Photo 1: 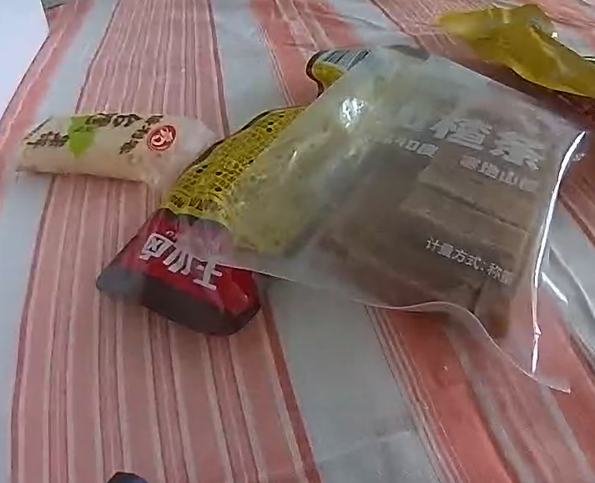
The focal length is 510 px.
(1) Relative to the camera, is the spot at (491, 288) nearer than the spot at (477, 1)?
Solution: Yes
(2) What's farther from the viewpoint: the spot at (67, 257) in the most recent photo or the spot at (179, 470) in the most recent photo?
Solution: spot at (67, 257) in the most recent photo
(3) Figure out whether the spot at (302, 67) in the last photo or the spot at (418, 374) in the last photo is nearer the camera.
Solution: spot at (418, 374) in the last photo
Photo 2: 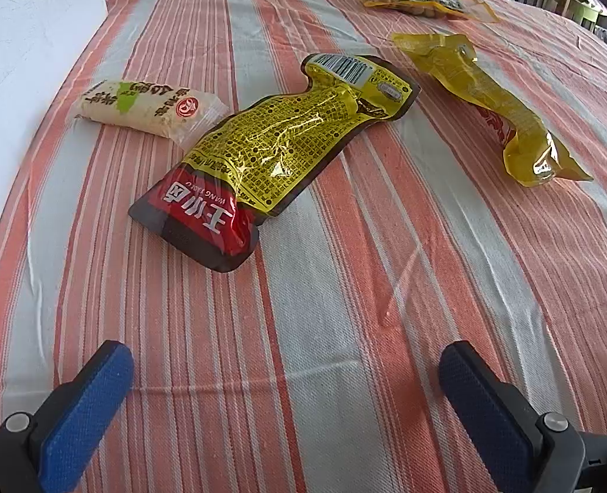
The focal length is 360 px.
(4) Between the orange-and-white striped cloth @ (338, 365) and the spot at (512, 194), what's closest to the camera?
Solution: orange-and-white striped cloth @ (338, 365)
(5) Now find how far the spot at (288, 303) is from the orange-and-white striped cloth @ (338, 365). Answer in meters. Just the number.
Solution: 0.027
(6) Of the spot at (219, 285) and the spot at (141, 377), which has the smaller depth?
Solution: spot at (141, 377)
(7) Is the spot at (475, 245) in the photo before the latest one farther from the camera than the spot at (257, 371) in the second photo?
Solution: Yes
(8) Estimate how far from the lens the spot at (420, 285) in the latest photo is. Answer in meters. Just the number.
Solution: 0.128
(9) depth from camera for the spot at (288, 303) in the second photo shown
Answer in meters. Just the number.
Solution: 0.122
